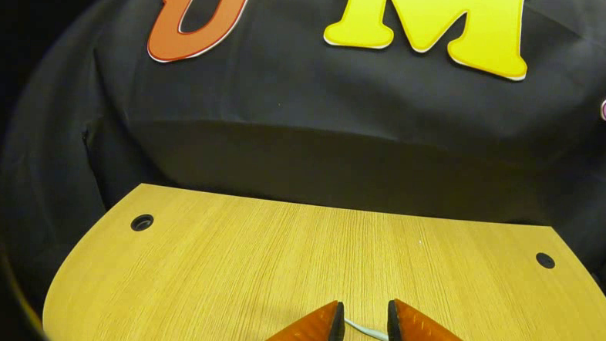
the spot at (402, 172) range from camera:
39.3 cm
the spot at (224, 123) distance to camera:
43.4 cm
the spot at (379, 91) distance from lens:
35.6 cm
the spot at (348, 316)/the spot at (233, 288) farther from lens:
the spot at (233, 288)
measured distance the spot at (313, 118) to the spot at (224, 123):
16.6 cm
